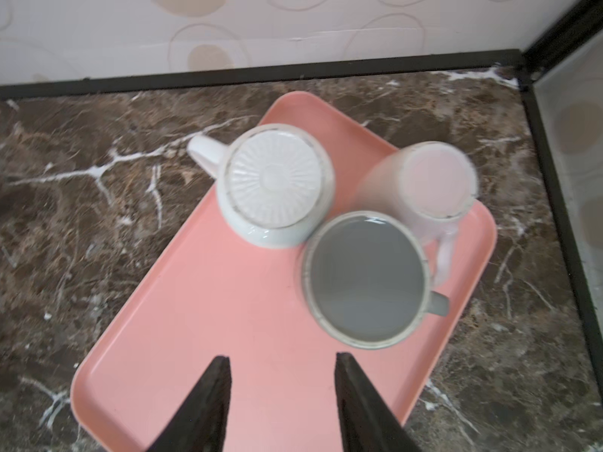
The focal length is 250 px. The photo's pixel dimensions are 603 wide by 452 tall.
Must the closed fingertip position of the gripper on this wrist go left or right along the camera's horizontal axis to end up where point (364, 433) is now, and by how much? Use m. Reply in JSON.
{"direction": "right", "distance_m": 0.024}

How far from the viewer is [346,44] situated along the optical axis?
0.316 meters

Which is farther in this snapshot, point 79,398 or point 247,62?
point 247,62

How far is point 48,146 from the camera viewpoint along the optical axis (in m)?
0.272

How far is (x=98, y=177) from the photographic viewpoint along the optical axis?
0.269 meters

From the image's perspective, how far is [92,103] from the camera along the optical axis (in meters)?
0.285

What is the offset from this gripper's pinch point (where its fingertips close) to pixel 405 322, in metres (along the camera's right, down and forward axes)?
(0.067, 0.001, 0.054)

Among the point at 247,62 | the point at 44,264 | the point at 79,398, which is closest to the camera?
the point at 79,398

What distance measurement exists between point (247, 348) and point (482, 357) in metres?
0.228

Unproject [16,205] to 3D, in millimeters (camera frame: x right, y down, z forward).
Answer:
(-319, -22, 258)

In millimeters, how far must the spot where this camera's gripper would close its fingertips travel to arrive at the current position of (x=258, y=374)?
173

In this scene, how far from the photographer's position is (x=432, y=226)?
17.5 centimetres

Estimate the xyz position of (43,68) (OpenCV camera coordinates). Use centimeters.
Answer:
(-32.7, -18.7, 29.4)

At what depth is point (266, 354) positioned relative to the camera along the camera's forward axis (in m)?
0.246

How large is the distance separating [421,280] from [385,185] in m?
0.066

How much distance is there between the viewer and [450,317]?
0.254 m

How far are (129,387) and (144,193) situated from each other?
0.184 metres

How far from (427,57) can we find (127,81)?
389 mm

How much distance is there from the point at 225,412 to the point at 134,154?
0.287 m

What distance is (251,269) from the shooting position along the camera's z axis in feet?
0.851

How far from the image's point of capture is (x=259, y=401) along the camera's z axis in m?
0.238

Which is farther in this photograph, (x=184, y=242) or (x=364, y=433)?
(x=184, y=242)

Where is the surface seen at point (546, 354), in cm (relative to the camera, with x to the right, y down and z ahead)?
(23.5, 11.6, 26.3)

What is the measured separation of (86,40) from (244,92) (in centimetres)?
19.0

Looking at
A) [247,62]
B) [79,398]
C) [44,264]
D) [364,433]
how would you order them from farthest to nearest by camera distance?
[247,62] > [44,264] > [79,398] > [364,433]

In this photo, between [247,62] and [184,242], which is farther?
[247,62]

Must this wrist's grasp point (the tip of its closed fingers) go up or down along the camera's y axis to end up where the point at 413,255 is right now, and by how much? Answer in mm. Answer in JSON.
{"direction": "up", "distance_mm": 33}
